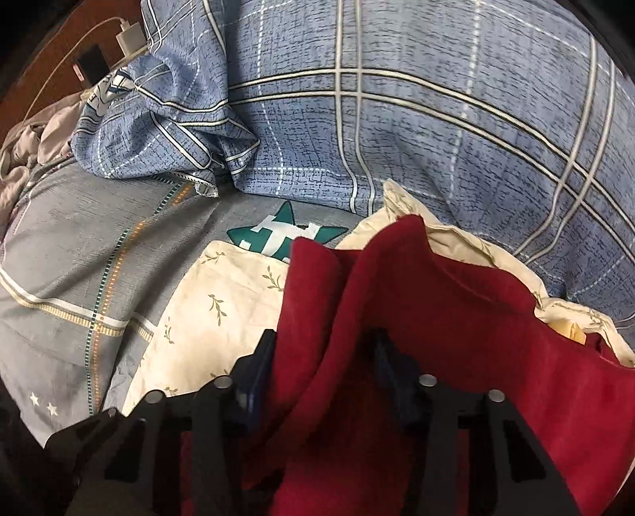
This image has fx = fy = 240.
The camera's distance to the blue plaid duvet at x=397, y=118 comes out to 11.4 centimetres.
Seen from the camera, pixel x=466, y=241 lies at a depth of 13.8 centimetres.
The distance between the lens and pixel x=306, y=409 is 8.1 centimetres.
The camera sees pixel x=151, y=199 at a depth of 17.3 centimetres.
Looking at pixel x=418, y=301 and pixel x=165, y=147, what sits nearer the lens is pixel x=418, y=301.
